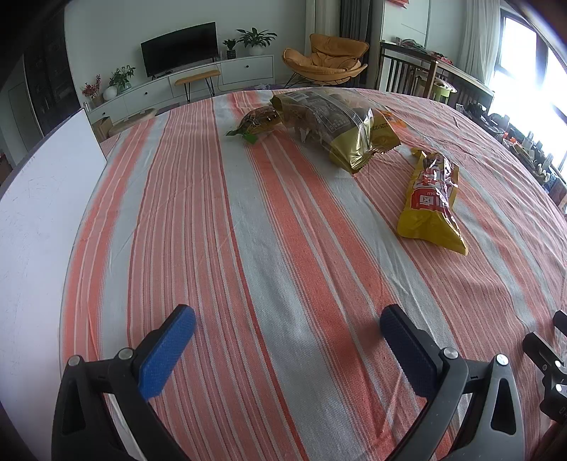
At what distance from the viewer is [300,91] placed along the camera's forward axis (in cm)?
18.2

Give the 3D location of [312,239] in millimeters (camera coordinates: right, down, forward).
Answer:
(17, -2, 139)

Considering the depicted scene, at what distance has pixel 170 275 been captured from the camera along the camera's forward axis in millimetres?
123

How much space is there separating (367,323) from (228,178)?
0.155 meters

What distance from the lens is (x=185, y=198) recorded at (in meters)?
0.165

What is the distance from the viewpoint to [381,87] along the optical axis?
1705mm

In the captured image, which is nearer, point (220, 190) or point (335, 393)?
point (335, 393)

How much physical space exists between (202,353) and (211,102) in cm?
38.4

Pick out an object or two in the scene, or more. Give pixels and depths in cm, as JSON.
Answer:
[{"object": "striped cloth", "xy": [269, 248], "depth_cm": 13.5}, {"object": "yellow snack bag", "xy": [430, 198], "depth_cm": 13.5}]

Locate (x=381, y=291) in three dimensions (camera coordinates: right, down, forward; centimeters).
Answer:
(5.6, 2.9, 11.6)

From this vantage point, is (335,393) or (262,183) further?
(262,183)

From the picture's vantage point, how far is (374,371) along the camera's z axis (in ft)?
0.294

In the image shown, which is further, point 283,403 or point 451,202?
point 451,202

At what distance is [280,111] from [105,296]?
240mm

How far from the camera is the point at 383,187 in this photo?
17.2cm

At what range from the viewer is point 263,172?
0.182 metres

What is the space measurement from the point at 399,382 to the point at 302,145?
0.716ft

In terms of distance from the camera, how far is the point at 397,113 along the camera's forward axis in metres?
0.302
